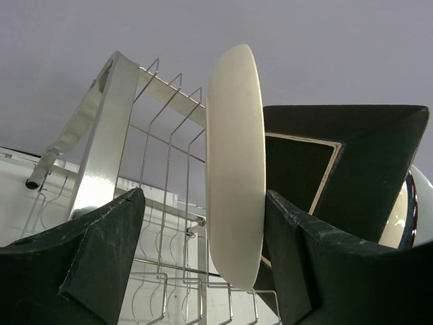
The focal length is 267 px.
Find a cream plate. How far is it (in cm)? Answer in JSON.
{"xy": [232, 168], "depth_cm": 13.4}
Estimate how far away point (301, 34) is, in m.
0.377
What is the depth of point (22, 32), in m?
0.334
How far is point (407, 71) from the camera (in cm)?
44.8
